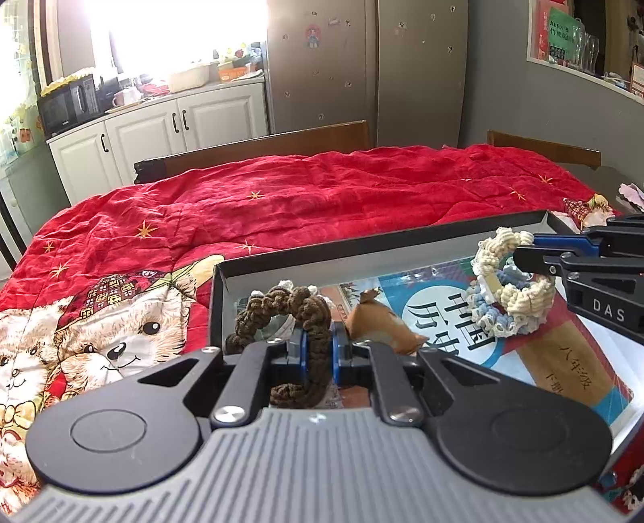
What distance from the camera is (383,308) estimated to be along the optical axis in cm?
14.7

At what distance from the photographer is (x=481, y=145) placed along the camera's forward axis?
47.0cm

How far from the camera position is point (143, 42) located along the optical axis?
4.290 feet

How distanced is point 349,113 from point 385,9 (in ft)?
1.66

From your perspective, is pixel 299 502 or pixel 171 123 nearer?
pixel 299 502

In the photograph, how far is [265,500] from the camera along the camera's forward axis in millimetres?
35

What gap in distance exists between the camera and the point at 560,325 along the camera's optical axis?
0.17 m

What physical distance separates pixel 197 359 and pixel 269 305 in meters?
0.07

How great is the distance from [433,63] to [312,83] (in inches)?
21.95

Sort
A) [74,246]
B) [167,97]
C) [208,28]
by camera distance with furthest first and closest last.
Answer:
[208,28] > [167,97] > [74,246]

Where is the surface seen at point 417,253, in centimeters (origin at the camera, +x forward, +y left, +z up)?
(22.7, -7.7, 0.2)

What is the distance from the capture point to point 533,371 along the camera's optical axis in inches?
5.99

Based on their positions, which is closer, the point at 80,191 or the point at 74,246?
the point at 74,246

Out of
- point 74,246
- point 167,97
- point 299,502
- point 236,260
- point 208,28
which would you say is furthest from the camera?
point 208,28

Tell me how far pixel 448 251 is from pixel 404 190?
12.8 cm

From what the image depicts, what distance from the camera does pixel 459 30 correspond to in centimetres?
96.6

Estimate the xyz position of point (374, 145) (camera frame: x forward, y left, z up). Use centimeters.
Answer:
(126.9, -24.9, 49.9)

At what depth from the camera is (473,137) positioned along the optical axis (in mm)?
1289

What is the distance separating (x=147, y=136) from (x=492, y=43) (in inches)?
70.11

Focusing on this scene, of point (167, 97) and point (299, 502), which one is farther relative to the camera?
point (167, 97)

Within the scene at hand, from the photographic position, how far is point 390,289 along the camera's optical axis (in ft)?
0.71

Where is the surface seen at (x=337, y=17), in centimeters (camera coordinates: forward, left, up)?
(89.0, -7.0, 92.6)

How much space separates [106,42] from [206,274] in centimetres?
210.5
